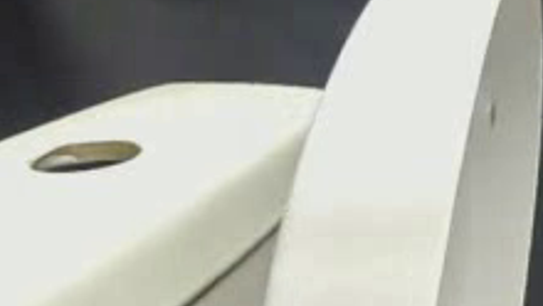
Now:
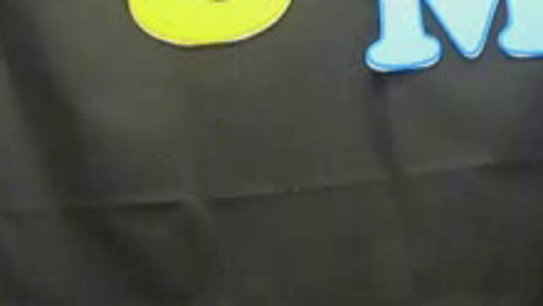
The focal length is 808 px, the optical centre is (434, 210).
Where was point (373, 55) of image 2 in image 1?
out of view
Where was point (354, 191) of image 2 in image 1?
out of view
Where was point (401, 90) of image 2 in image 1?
out of view
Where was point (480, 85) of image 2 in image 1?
out of view
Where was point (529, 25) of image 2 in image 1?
out of view
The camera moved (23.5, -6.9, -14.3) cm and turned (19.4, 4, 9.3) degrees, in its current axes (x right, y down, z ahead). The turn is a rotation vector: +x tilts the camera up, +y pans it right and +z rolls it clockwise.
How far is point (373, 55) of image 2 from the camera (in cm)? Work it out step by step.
Same point in image 1: out of view, so can't triangulate
Depth by eye: about 129.2 cm
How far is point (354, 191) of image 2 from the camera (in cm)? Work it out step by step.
Same point in image 1: out of view, so can't triangulate
Depth by eye: about 124.5 cm
